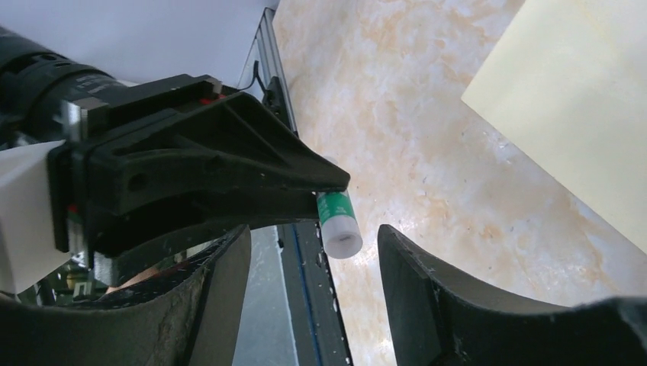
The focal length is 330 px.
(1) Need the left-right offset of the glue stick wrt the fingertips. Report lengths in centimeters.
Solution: right by 1.2
